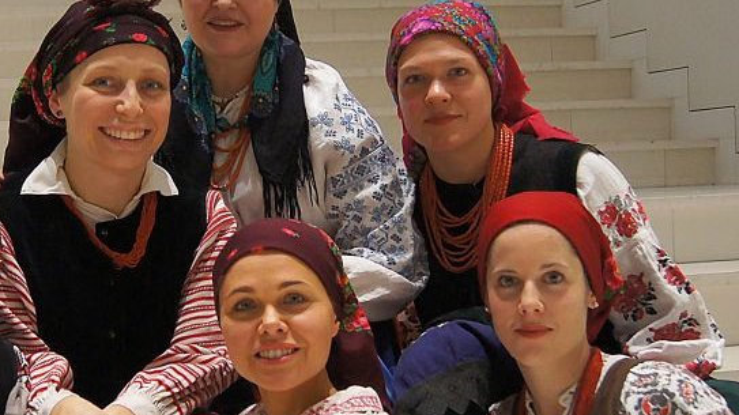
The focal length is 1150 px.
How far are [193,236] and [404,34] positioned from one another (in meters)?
0.56

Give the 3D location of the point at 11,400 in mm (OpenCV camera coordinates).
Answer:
(-552, 298, 1718)

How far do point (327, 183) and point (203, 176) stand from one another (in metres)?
0.25

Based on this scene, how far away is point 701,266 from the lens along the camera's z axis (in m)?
3.16

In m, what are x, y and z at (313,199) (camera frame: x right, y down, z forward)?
(-0.11, -0.02, 2.29)

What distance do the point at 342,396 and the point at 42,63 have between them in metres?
0.81

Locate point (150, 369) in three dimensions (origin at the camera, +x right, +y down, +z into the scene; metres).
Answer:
(-0.36, 0.26, 1.83)

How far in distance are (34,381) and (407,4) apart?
387 cm

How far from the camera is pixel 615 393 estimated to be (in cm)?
172

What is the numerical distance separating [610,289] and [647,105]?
119 inches

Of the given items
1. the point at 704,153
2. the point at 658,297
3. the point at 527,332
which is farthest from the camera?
the point at 704,153

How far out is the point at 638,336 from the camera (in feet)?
6.67

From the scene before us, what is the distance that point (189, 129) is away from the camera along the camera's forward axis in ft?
7.45

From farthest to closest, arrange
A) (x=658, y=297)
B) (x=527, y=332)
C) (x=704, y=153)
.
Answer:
(x=704, y=153), (x=658, y=297), (x=527, y=332)

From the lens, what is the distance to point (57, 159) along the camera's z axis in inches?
78.0

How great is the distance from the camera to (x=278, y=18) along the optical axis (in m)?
2.53

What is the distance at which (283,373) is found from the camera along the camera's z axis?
162 cm

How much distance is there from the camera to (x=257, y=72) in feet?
7.65

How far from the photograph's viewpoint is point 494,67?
2181 mm

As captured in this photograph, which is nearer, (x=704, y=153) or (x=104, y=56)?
(x=104, y=56)

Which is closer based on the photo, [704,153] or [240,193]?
[240,193]

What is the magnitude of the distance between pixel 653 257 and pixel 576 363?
1.19 feet

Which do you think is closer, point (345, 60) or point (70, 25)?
point (70, 25)
